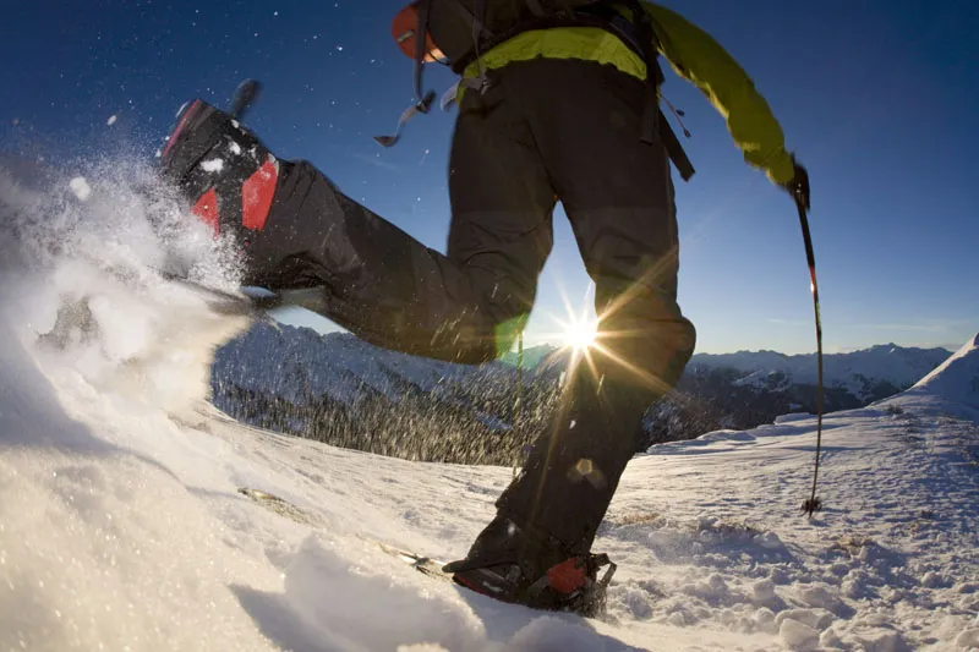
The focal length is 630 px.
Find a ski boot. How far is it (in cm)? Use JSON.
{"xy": [532, 571], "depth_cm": 110.3}
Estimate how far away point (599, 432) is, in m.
1.172
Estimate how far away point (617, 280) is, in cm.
121.1
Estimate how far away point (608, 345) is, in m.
1.230
